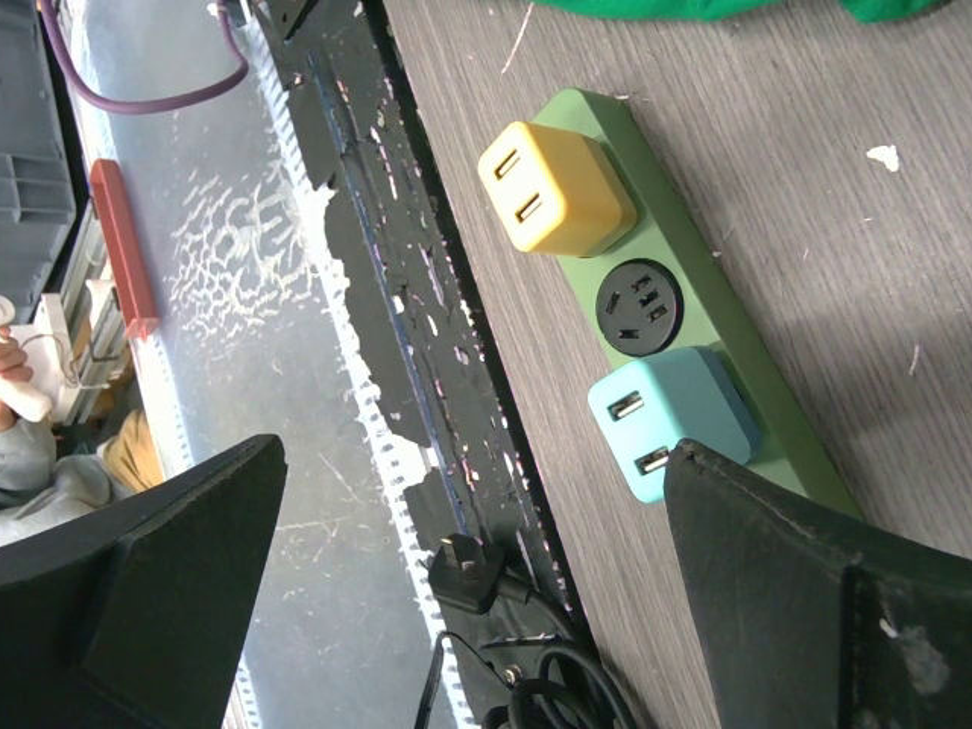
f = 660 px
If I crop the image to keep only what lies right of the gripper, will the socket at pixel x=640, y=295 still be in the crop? Yes.
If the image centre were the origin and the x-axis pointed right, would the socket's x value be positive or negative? Positive.
